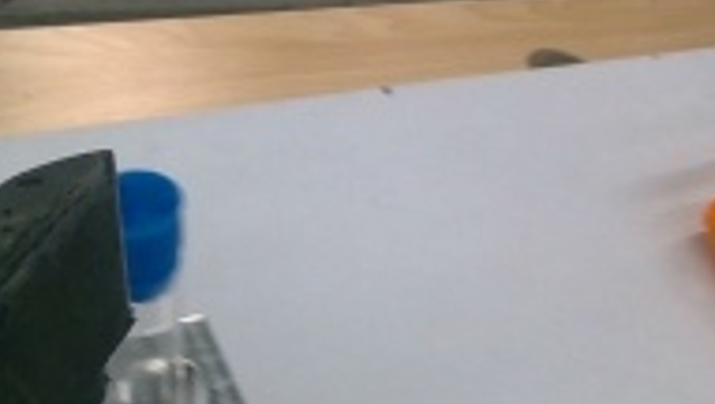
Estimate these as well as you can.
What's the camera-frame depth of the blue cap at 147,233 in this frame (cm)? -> 12.3
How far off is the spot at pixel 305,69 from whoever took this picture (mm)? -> 435
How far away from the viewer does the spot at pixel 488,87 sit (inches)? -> 16.8
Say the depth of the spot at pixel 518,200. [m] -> 0.365
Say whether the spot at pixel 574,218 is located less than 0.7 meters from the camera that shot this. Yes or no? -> yes
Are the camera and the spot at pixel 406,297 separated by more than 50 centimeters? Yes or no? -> no
